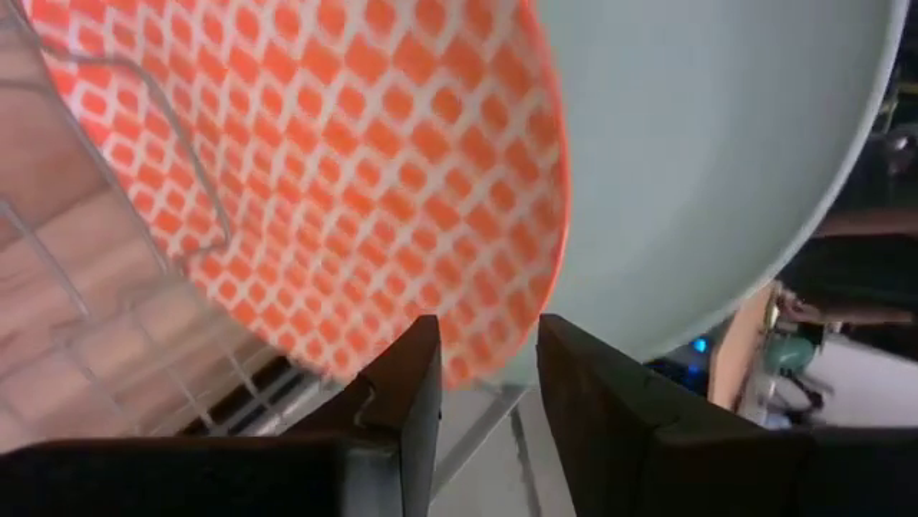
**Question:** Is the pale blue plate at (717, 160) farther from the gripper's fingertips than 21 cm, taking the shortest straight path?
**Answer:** no

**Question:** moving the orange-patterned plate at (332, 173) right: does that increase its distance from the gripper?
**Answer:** no

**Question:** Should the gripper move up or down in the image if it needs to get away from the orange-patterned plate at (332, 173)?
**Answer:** down

